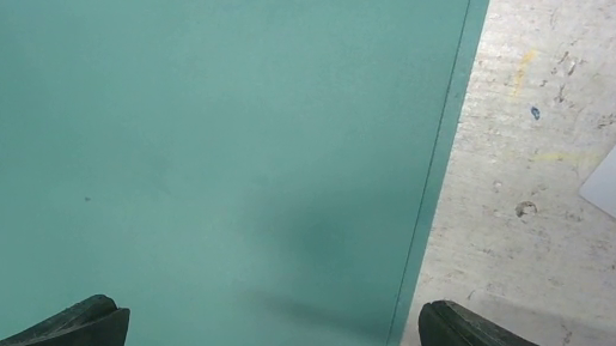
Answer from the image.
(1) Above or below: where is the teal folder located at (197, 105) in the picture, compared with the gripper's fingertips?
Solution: above
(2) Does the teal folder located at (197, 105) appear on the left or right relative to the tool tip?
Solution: left
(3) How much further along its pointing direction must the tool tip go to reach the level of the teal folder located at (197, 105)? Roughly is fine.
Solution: approx. 10cm
